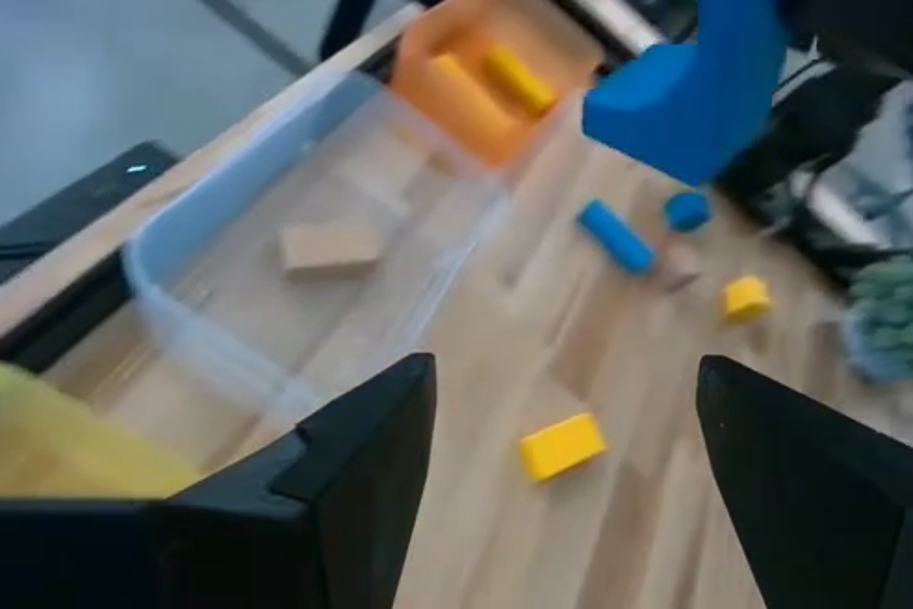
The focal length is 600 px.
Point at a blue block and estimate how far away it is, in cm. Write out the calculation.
Location: (620, 240)
Endpoints: (585, 207), (648, 270)
Size in the image = √((648 − 585)² + (270 − 207)²) = 89 px
Real size ≈ 8.0 cm
Distance = focal length × real size / size in the image = 600 × 8.0 / 89 = 53.9 cm
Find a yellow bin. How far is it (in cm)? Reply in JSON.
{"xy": [19, 442], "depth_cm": 26.9}
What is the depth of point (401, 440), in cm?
8.0
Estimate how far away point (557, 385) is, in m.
0.446
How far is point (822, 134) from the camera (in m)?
0.634
